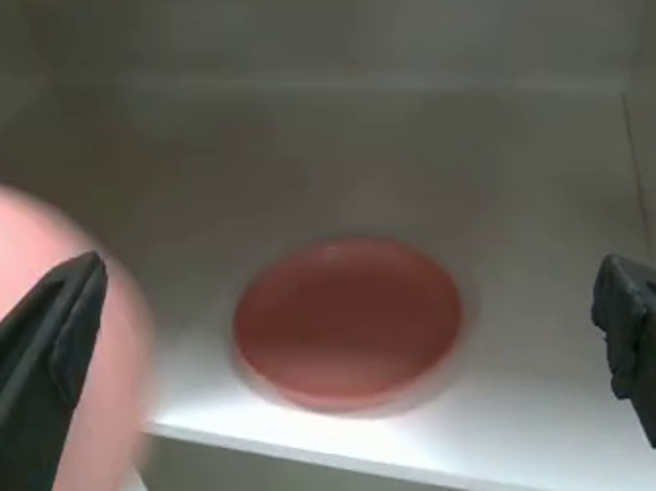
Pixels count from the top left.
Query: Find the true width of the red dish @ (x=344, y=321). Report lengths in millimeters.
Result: 159
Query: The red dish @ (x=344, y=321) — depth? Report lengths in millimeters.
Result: 446
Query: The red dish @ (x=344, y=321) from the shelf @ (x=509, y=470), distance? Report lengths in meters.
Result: 0.146
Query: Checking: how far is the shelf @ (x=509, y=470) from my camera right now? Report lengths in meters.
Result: 0.366
